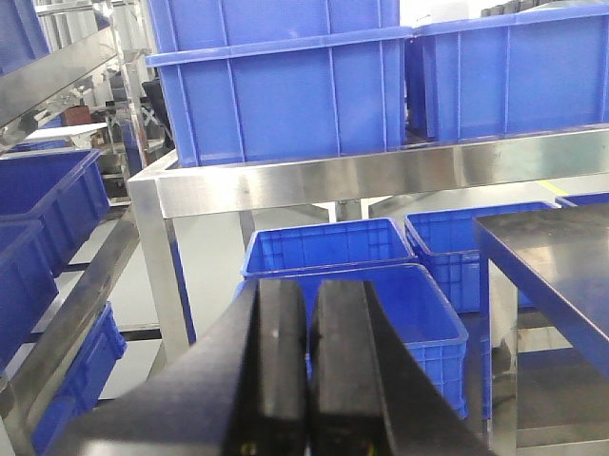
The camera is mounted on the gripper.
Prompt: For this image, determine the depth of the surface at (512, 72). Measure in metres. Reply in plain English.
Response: 0.639 m or so.

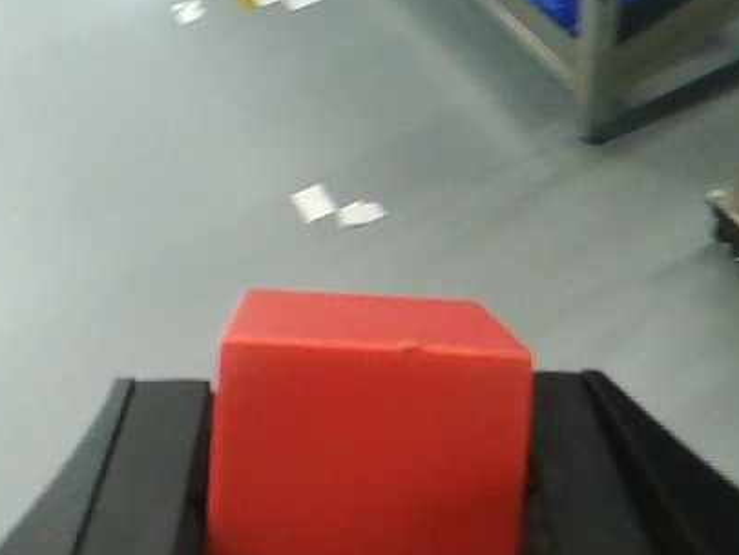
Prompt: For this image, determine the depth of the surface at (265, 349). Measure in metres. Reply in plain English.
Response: 0.100 m or so.

